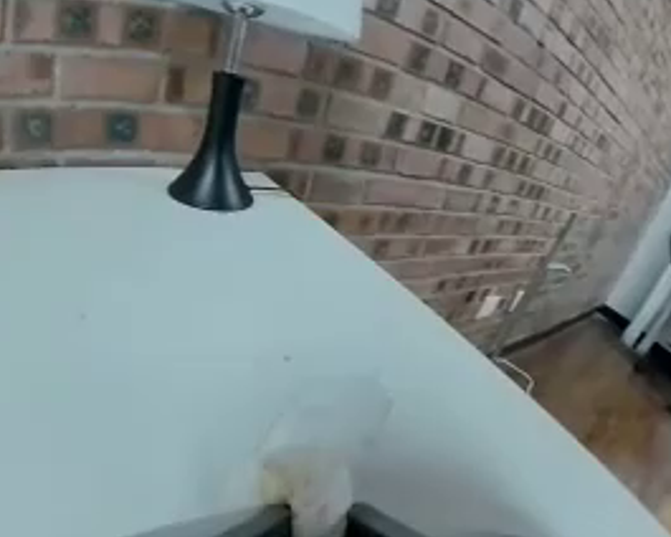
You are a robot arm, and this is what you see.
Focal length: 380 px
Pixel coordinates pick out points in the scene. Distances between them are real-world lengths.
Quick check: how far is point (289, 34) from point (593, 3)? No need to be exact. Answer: 0.87 m.
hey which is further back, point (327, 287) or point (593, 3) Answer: Point (593, 3).
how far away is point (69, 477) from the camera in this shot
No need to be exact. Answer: 0.12 m.
